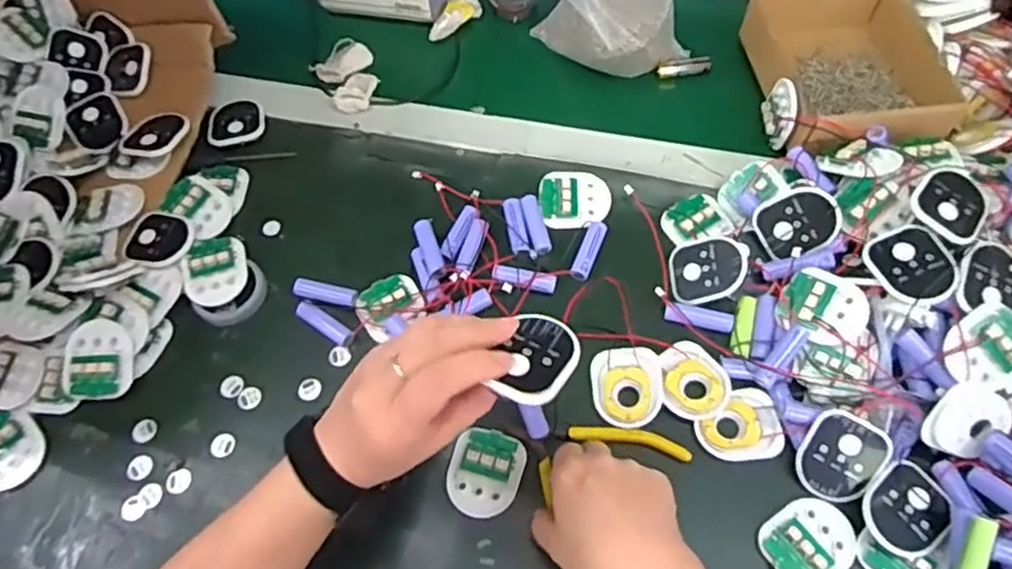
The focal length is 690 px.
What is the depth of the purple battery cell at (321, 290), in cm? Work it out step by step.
Opposite edges: (292, 285), (356, 300)
Real span ≈ 5.2 cm
Span in pixels = √((356 - 292)² + (300 - 285)²) = 66 px
Depth = focal length × real span / span in pixels = 690 × 5.2 / 66 = 54.4 cm
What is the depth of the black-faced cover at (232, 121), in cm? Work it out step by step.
Opposite edges: (207, 123), (266, 123)
Real span ≈ 5.3 cm
Span in pixels = 266 - 207 = 59 px
Depth = focal length × real span / span in pixels = 690 × 5.3 / 59 = 62.0 cm
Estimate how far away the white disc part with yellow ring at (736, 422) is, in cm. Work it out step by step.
Opposite edges: (693, 427), (782, 427)
Real span ≈ 6.3 cm
Span in pixels = 782 - 693 = 89 px
Depth = focal length × real span / span in pixels = 690 × 6.3 / 89 = 48.8 cm
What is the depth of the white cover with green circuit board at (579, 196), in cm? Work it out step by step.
Opposite edges: (538, 199), (612, 199)
Real span ≈ 6.2 cm
Span in pixels = 612 - 538 = 74 px
Depth = focal length × real span / span in pixels = 690 × 6.2 / 74 = 57.8 cm
